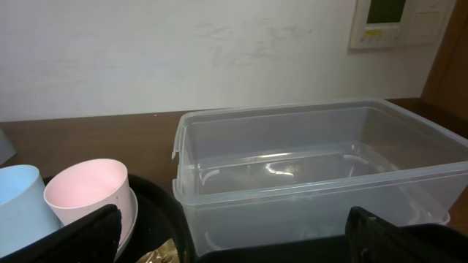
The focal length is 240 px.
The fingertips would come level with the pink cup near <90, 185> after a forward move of 14 centimeters.
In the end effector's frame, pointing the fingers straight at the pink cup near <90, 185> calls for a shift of 16 centimeters to the left and 10 centimeters down.
